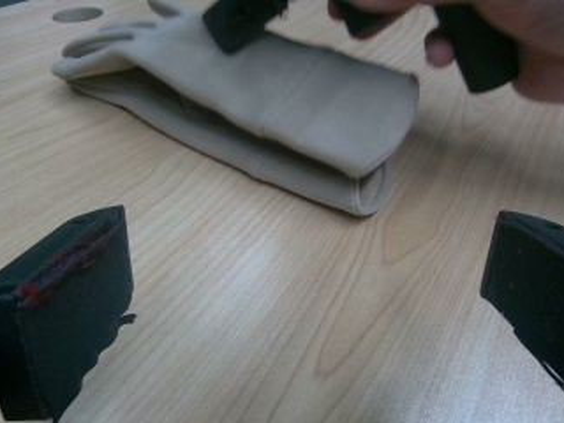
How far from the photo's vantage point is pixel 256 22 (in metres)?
0.188

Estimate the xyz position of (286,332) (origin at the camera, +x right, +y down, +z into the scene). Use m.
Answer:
(0.002, 0.045, 0.141)

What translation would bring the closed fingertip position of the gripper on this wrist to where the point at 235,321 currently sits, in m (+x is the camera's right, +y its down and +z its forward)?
(-0.024, 0.034, 0.030)

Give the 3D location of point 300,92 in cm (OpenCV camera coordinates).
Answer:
(0.9, -6.0, 19.2)

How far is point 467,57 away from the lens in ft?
0.587

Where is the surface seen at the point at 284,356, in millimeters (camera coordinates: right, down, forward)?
(1, 51, 134)

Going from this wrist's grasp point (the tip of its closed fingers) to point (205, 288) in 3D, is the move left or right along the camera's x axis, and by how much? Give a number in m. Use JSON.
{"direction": "left", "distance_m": 0.038}

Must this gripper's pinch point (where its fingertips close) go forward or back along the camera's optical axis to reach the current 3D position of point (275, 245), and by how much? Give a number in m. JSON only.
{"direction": "forward", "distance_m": 0.057}

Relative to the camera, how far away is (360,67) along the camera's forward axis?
0.628 feet

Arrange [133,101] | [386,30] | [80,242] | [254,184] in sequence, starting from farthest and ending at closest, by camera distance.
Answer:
[386,30] → [133,101] → [254,184] → [80,242]

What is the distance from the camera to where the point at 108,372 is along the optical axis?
0.128 metres

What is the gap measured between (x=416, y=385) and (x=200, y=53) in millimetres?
189

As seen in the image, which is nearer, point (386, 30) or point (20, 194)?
point (20, 194)

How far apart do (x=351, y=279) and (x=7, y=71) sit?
30.8cm

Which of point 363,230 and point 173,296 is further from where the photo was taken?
point 363,230

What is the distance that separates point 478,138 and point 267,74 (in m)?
0.137

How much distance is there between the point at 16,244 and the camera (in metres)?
0.167

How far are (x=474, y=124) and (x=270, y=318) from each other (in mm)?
191

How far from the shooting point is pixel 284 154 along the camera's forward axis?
0.671 feet

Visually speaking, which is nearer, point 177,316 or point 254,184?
point 177,316

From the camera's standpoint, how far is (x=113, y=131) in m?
0.234

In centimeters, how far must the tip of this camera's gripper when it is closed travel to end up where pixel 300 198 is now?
8.2

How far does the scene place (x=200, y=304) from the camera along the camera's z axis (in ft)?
0.488

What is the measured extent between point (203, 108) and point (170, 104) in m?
0.025

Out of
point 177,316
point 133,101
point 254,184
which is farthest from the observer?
point 133,101

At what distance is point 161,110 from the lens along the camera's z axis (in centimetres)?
23.7

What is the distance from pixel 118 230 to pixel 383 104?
14.3 cm
